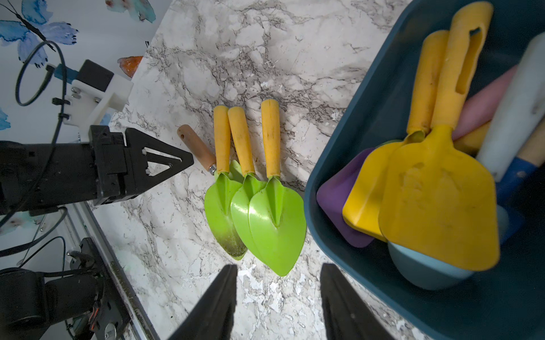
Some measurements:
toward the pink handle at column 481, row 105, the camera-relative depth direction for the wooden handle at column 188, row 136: closer
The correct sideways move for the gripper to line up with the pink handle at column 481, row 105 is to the right.
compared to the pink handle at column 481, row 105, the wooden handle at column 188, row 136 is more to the left in this shot.
